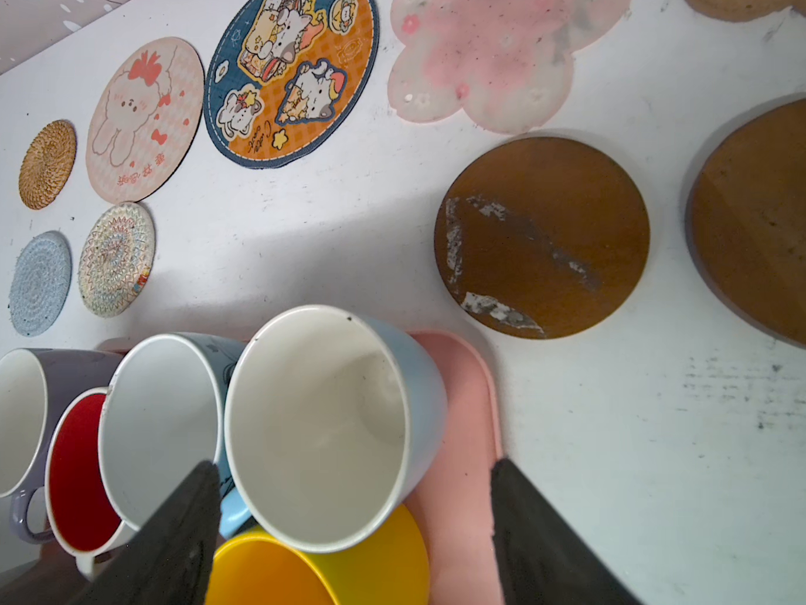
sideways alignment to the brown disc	Right 104mm.
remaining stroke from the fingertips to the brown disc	139mm.
